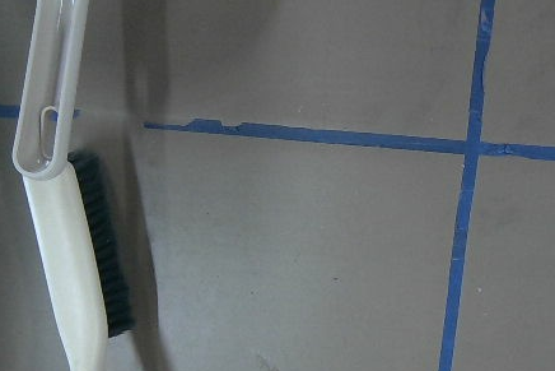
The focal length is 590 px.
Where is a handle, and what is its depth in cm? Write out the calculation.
Location: (56, 41)
Edges: (26, 77), (76, 83)
Size in the image = √((76 − 26)² + (83 − 77)²) = 50 px
Real size ≈ 3.2 cm
Depth = focal length × real size / size in the image = 590 × 3.2 / 50 = 37.8 cm
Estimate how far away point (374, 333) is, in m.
0.470
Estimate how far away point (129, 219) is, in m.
0.466
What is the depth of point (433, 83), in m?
0.434
